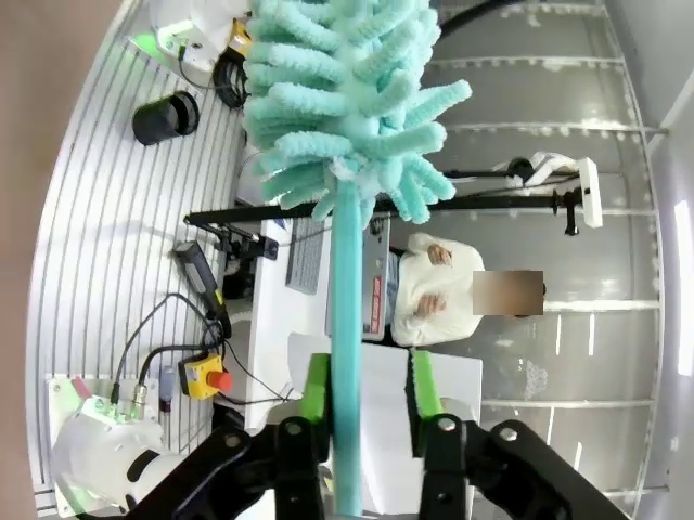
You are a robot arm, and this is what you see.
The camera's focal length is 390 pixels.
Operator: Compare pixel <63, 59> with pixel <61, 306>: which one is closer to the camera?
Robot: pixel <63, 59>
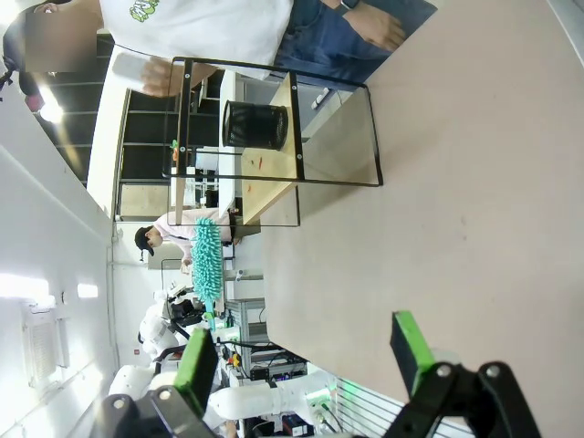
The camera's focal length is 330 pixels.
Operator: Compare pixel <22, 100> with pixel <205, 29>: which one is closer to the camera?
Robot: pixel <205, 29>
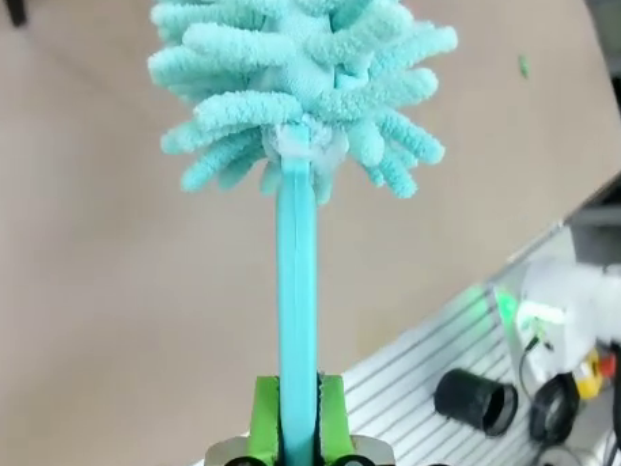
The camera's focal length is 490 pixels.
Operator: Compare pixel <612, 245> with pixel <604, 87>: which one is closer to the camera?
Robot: pixel <604, 87>
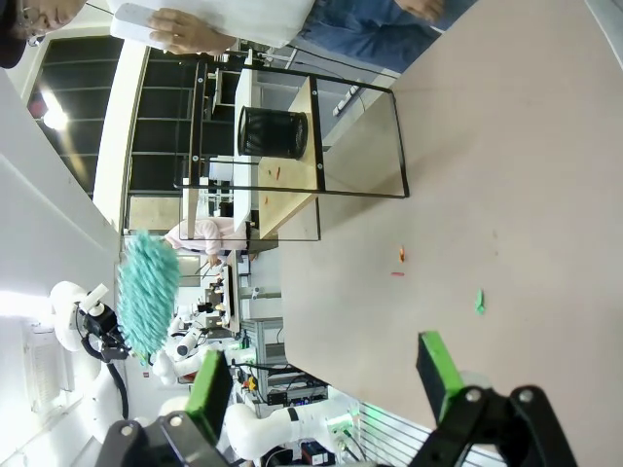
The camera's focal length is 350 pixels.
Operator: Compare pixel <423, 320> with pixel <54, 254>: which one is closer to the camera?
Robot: pixel <423, 320>
